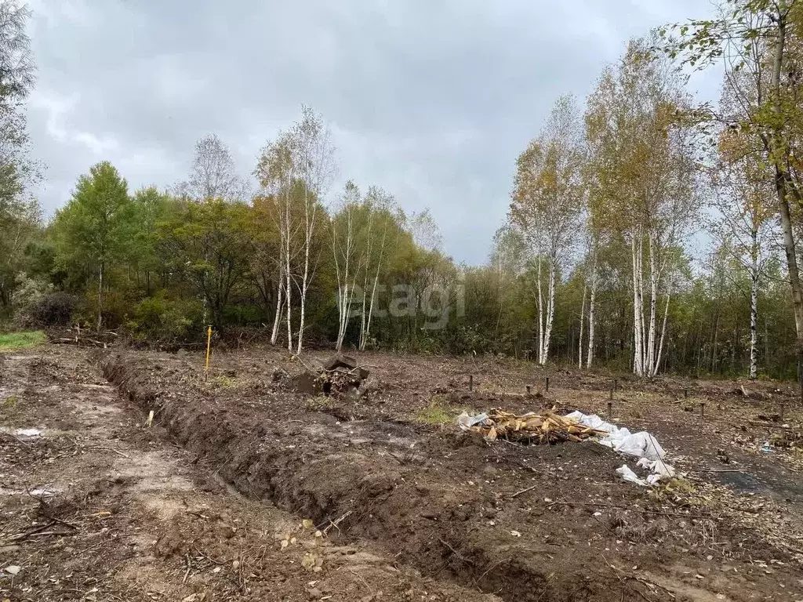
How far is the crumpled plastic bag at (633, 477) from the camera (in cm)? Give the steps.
Edge pixels: (621, 465), (647, 486)
Actual size ≈ 37.0 cm
Size in the image = √((647 - 621)² + (486 - 465)²) = 33 px
Focal length ≈ 480 px
Distance = focal length × actual size / size in the image = 480 × 37.0 / 33 = 538.2 cm
